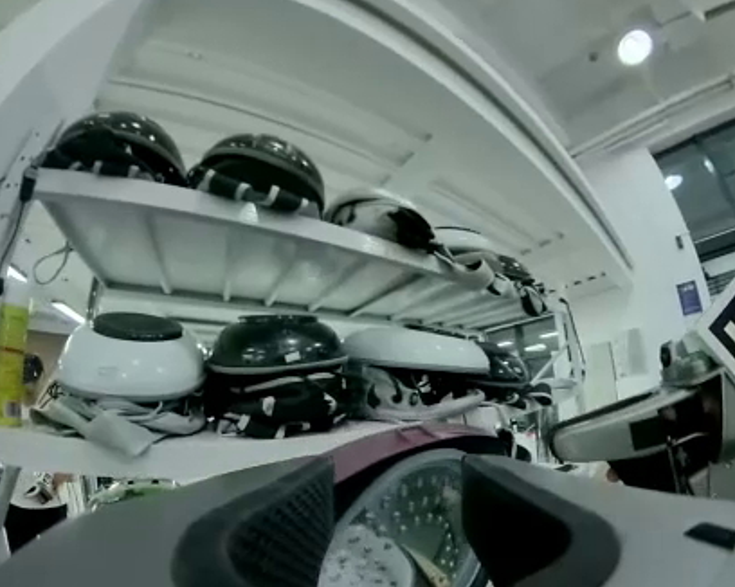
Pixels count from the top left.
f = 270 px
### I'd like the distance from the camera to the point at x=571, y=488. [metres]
0.06

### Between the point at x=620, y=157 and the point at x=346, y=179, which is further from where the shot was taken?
point at x=620, y=157

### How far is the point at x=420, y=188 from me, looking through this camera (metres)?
1.67

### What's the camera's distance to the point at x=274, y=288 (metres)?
0.90

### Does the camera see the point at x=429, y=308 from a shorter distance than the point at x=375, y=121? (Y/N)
Y

